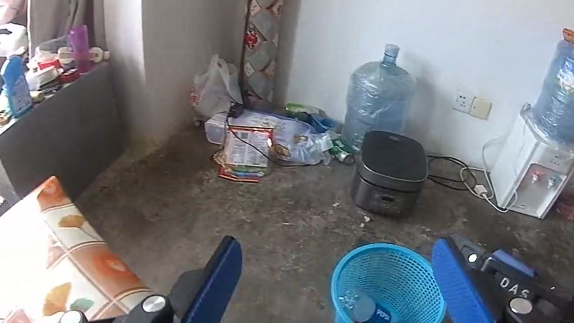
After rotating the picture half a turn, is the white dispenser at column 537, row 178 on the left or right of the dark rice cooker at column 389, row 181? Left
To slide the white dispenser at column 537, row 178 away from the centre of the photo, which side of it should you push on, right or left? Left
